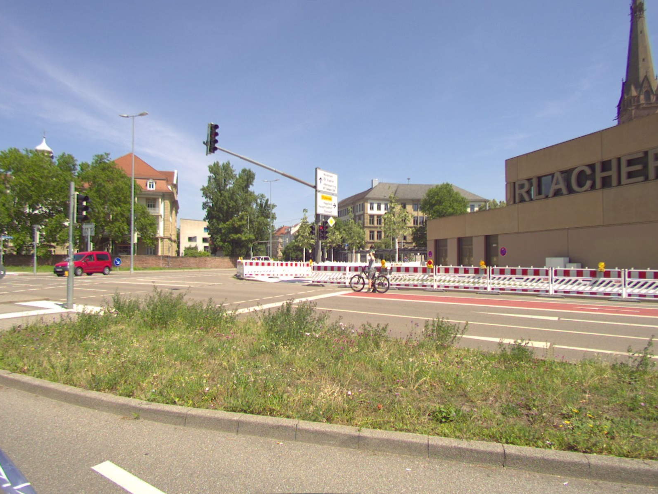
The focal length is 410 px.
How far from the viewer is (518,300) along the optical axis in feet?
46.6

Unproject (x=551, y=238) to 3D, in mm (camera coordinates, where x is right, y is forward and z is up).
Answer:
(12542, 23647, 446)

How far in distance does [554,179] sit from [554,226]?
102 inches

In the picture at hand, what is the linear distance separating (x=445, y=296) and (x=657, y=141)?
1225 centimetres

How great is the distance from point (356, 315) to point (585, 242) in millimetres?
16922

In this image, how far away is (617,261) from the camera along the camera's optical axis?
65.9ft

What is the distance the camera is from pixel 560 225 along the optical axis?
75.4 ft

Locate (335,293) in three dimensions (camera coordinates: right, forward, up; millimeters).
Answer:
(247, 16262, -1797)

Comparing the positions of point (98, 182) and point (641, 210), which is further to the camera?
point (98, 182)

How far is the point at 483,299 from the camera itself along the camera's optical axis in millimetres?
14170

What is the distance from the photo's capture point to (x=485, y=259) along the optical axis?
2885cm

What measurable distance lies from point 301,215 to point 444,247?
13158 mm

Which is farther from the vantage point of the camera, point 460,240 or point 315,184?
point 460,240

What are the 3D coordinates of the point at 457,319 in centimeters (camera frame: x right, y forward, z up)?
(304, 987, -168)

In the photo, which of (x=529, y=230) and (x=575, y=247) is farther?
(x=529, y=230)

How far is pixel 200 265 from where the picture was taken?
76.0 m

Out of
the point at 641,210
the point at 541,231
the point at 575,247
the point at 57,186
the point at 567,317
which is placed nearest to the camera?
the point at 567,317

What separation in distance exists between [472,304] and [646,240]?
38.9 feet

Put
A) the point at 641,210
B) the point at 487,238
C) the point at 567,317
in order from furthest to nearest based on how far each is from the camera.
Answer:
the point at 487,238 → the point at 641,210 → the point at 567,317

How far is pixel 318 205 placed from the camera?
22.0 m

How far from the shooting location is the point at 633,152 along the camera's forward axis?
19470mm

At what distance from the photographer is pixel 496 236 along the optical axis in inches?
1100

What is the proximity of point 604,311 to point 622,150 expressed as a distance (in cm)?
1257
